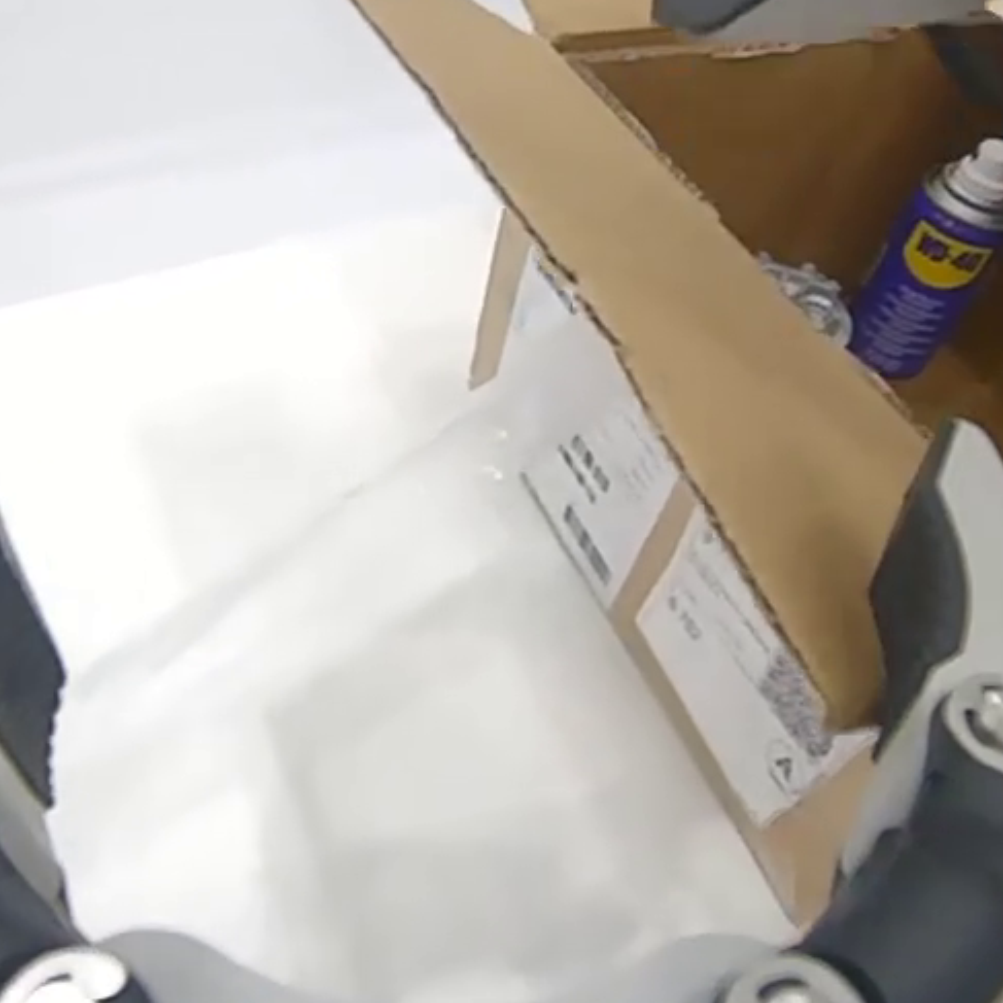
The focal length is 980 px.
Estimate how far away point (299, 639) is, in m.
0.34
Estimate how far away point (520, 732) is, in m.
0.33
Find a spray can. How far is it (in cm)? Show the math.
Position in the image: (944, 239)
Opposite edges: (891, 227), (980, 280)
Size in pixels = √((980 − 891)² + (280 − 227)²) = 104 px
True size ≈ 4.3 cm
Depth = focal length × true size / size in pixels = 980 × 4.3 / 104 = 40.5 cm
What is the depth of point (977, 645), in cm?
8.1
